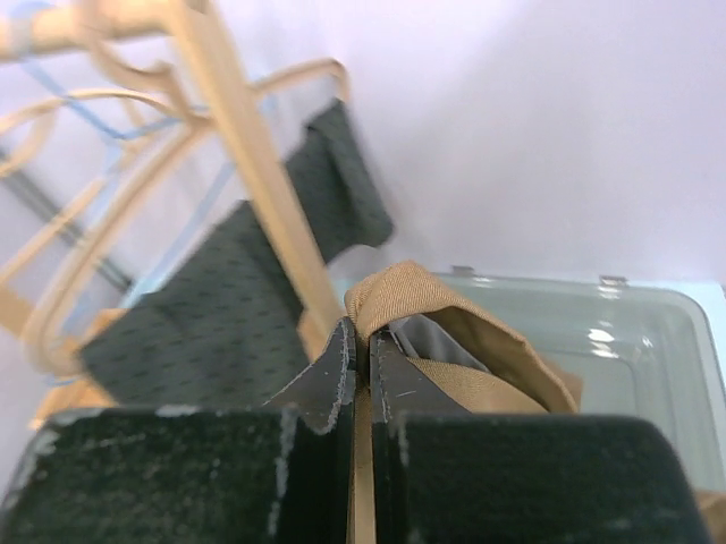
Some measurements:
(1) Compute the depth of the spot at pixel (x=655, y=45) in camera coordinates. Tell me briefly.
Solution: Roughly 44.8 centimetres.
(2) How far is the spot at pixel (x=565, y=62) from me, looking through this camera? Tell me briefly.
Solution: It's roughly 47.6 centimetres from the lens.
(3) What's the distance from my viewpoint to the spot at pixel (x=346, y=160)? Tell me briefly.
Solution: Close to 53.4 centimetres.
(4) how far between the spot at pixel (x=24, y=498) and the spot at pixel (x=568, y=81)
Tell me briefly.
Solution: roughly 57.1 centimetres
